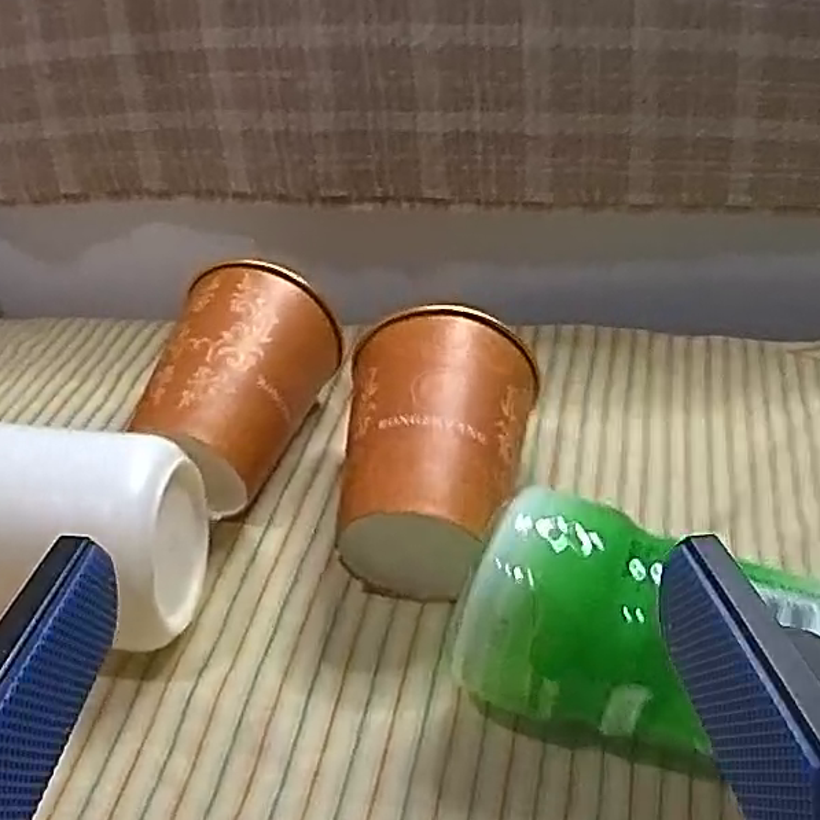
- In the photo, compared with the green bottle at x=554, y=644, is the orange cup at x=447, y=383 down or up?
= up
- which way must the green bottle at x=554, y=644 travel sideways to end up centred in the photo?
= left
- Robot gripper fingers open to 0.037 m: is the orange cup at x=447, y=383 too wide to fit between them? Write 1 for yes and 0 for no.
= 1
